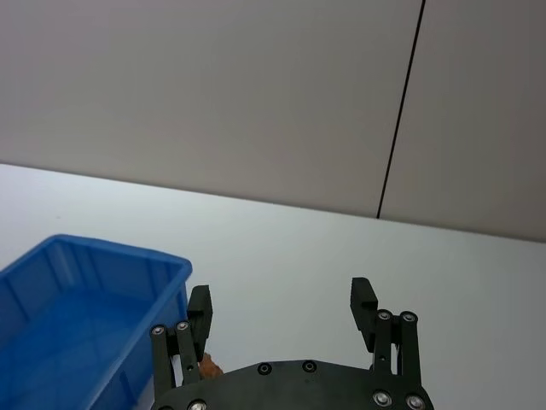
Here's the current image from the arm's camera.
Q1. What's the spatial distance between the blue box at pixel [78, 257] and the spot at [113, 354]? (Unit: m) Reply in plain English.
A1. A straight line from the blue box at pixel [78, 257] to the spot at [113, 354] would be 0.121 meters long.

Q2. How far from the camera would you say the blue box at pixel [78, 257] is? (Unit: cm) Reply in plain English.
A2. The estimated depth of the blue box at pixel [78, 257] from the camera is 38.4 centimeters.

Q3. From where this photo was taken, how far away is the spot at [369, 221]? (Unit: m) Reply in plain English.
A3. The range from the camera to the spot at [369, 221] is 0.545 meters.

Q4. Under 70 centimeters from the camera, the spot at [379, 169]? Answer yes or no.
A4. yes

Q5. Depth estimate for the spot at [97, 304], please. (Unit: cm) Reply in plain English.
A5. The depth of the spot at [97, 304] is 38.5 centimeters.

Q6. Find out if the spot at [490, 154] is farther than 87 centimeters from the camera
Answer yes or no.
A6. no

